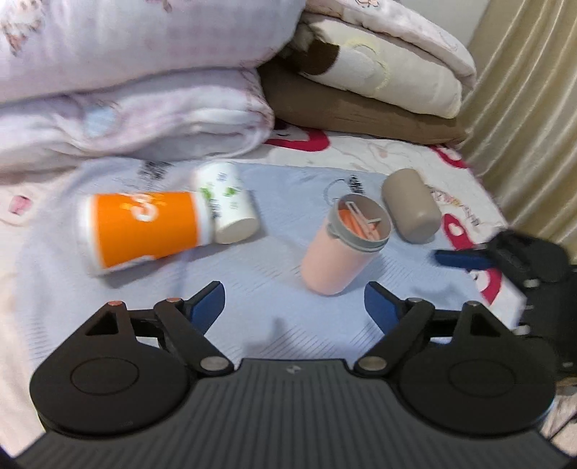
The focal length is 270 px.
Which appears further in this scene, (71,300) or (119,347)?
(71,300)

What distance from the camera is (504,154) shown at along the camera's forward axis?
0.856 meters

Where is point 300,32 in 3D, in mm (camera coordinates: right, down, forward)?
(18, -377, 433)

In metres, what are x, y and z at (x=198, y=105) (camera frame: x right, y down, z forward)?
(-0.130, -0.166, 0.336)

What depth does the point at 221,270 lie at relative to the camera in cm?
28.8

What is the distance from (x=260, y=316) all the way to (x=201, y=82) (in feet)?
1.051

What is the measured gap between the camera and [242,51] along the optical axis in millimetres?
316

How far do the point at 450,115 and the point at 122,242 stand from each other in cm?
81.3

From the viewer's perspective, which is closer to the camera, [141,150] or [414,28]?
[141,150]

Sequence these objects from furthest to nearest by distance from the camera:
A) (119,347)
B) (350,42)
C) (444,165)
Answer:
(444,165) → (350,42) → (119,347)

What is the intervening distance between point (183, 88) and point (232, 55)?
3.27 inches

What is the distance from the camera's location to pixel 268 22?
0.282 meters

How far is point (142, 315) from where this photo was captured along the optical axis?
86 millimetres

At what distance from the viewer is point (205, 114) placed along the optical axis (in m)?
0.345

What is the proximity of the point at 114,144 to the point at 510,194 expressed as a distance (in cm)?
121.8

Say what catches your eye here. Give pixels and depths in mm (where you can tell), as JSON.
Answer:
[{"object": "orange paper cup", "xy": [144, 227], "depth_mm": 224}, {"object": "brown cup", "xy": [411, 206], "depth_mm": 378}, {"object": "white leaf-print paper cup", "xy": [231, 209], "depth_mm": 280}, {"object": "curtain", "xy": [534, 108]}]

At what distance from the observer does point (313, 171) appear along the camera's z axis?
1.454 feet

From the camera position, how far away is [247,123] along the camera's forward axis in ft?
1.288
